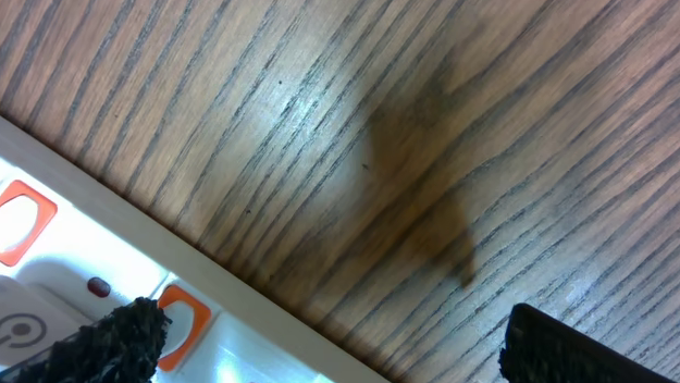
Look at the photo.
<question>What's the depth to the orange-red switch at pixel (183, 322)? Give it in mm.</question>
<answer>102mm.</answer>
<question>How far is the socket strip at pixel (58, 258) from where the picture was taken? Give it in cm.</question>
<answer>10cm.</answer>
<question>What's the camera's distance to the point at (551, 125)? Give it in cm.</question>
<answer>10cm.</answer>
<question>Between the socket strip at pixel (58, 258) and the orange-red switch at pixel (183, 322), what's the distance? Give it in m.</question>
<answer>0.04m.</answer>
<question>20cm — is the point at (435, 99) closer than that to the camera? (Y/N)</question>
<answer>Y.</answer>
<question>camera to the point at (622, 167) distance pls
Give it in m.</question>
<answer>0.10m.</answer>
